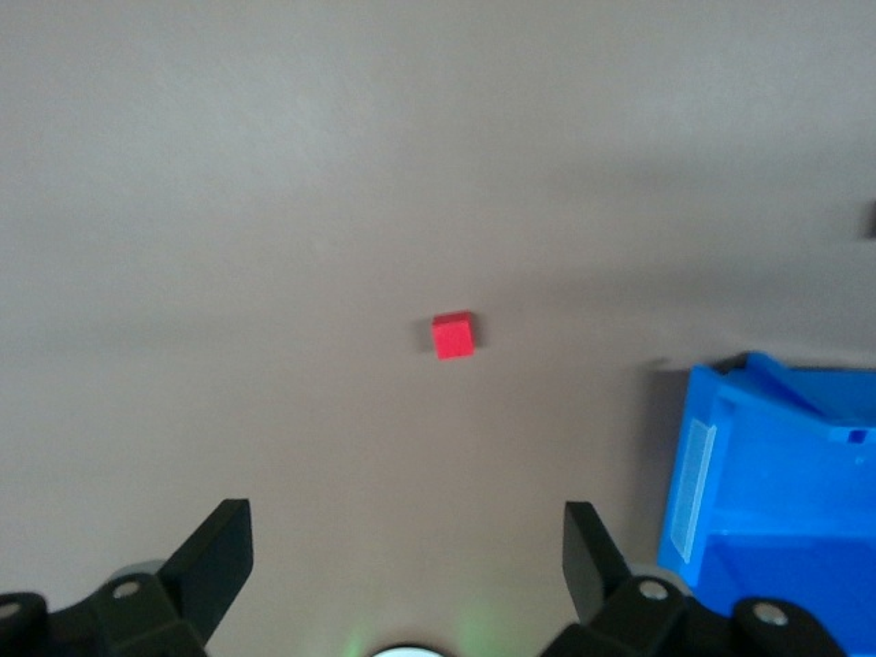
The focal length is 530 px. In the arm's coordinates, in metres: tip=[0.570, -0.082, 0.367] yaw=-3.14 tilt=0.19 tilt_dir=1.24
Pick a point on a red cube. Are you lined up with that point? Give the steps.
Red cube: pixel (452, 329)
Going straight down, the gripper lands at: (455, 296)
Offset right in the image ≈ -0.002 m
Offset up in the image ≈ -0.028 m
Image right, in the arm's axes = (cos(yaw), sin(yaw)) = (cos(-3.14), sin(-3.14)) = (-1.000, -0.002)
Image up, in the arm's axes = (-sin(yaw), cos(yaw)) = (0.002, -1.000)
Move = offset right · image right + offset up · image up = -0.002 · (-1.000, -0.002) + (-0.028) · (0.002, -1.000) = (0.002, 0.028) m
Target = tip + move = (0.570, -0.082) + (0.002, 0.028) = (0.572, -0.054) m
Length of the move = √(0.002² + 0.028²) = 0.028 m
Lined up (within 0.02 m)? 0.028 ≥ 0.02, so no
